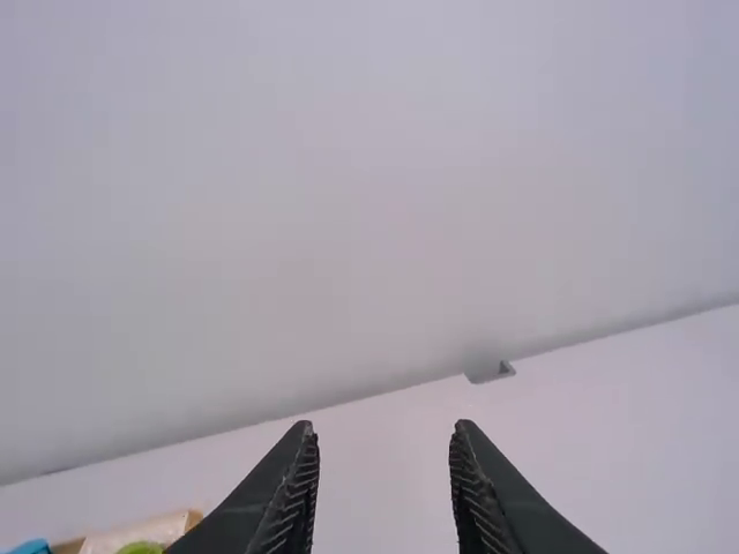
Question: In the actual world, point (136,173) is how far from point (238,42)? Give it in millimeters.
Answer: Roughly 176 millimeters.

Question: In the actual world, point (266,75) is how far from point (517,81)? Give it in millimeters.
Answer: Roughly 295 millimeters.

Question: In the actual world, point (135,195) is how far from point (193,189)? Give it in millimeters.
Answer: Roughly 60 millimeters.

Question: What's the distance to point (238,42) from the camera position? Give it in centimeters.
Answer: Somewhere near 46.3 centimeters.

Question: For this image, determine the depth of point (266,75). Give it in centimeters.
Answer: It's 47.9 centimeters away.

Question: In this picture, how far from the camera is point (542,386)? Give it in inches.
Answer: It's 22.9 inches away.

